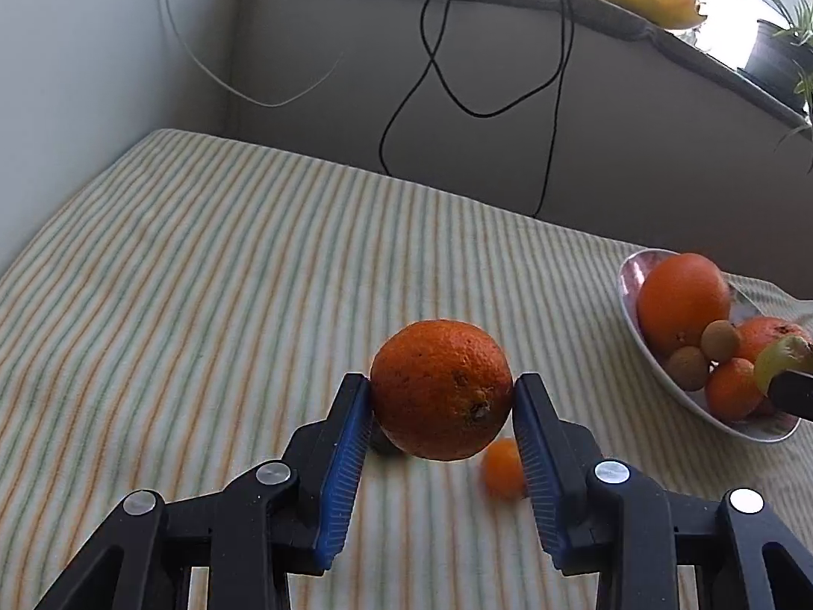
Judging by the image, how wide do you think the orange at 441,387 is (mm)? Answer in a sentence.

Measured across, the orange at 441,387 comes to 36 mm.

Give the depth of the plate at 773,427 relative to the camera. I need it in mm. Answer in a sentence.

The camera sees the plate at 773,427 at a depth of 229 mm.

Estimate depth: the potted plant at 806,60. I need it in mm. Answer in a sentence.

From the viewpoint of this photo, the potted plant at 806,60 is 442 mm away.

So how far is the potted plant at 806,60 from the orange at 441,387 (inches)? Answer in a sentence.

The estimated distance from the orange at 441,387 to the potted plant at 806,60 is 27 in.

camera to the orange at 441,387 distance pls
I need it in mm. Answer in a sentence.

From where the picture was taken, the orange at 441,387 is about 108 mm away.

